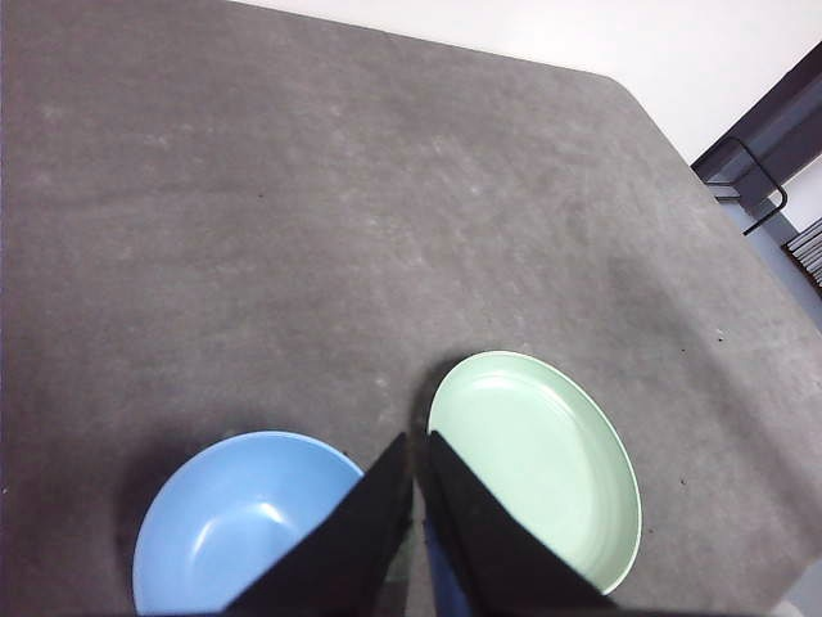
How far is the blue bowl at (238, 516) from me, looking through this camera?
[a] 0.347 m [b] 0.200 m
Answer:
a
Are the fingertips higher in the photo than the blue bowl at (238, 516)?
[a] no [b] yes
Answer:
b
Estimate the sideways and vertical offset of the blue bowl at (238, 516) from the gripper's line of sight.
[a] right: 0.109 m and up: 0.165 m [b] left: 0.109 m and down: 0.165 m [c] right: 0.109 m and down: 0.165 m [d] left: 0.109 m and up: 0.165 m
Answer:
b
